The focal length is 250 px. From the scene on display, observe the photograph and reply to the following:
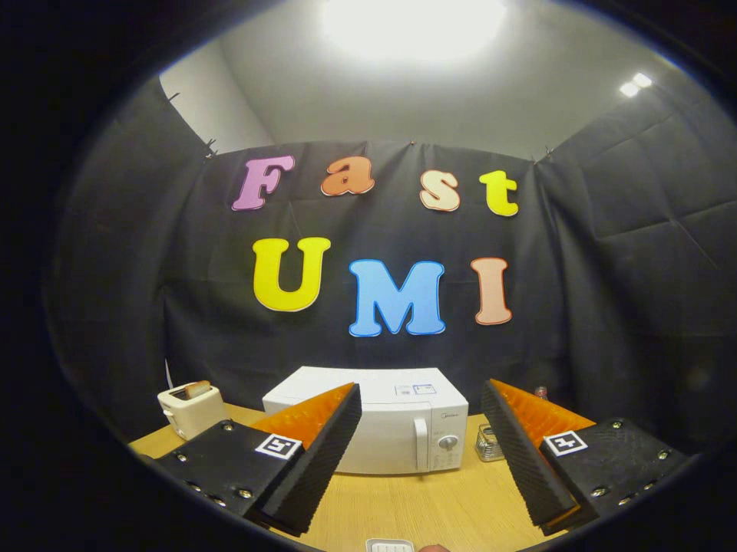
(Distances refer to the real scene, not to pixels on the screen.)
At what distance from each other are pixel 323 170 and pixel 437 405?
3.512 feet

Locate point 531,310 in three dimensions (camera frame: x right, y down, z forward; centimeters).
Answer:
(61.2, 14.8, 80.2)

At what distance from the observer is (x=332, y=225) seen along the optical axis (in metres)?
0.943

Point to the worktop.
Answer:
(416, 502)

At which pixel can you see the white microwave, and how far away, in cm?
(378, 430), 36.6 cm

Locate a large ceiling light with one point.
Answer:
(414,24)

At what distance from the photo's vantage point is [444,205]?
96.2 cm

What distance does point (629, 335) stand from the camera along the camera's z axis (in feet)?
1.376

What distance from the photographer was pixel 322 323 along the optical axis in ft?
2.775

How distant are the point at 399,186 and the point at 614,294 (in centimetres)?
94.4

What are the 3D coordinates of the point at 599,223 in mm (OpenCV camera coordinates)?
(785, -232, 582)

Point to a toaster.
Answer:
(192, 408)

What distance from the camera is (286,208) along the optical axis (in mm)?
967

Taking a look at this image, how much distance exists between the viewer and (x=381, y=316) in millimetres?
850

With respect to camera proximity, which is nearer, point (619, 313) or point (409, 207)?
point (619, 313)

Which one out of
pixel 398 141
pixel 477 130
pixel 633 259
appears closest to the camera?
pixel 633 259

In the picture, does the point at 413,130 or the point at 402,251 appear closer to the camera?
the point at 402,251

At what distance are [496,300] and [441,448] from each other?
66.0cm

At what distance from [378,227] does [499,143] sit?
4.409 ft

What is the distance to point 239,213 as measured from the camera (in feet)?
3.114

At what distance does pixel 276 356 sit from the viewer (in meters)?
0.808
